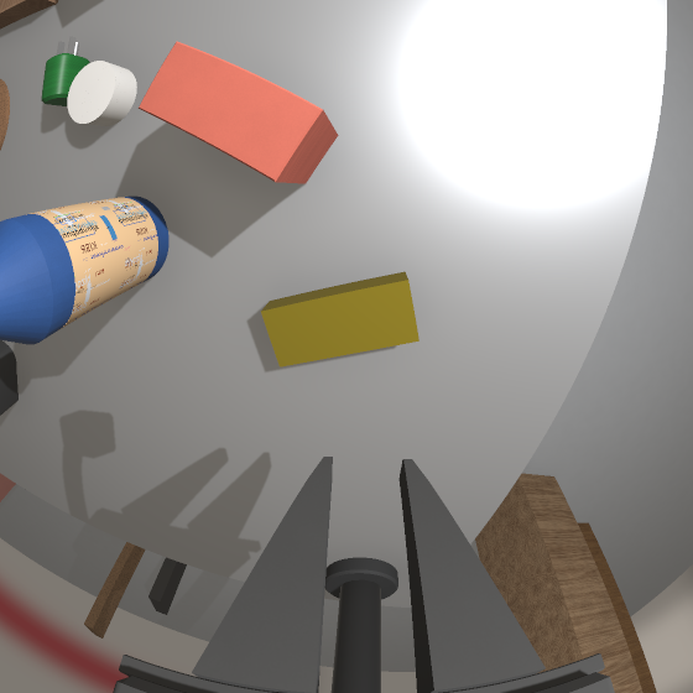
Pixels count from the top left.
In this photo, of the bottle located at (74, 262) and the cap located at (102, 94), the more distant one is the cap.
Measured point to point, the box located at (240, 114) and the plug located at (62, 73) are 17.8 cm apart.
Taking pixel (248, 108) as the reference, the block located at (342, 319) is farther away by 9.7 cm.
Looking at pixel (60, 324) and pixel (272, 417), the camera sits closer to pixel (60, 324).
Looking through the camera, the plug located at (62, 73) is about 14.1 cm away.
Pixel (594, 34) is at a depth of 13.9 cm.
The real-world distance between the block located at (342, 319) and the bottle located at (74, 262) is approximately 15.5 cm.
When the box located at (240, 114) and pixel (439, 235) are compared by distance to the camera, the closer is the box located at (240, 114).
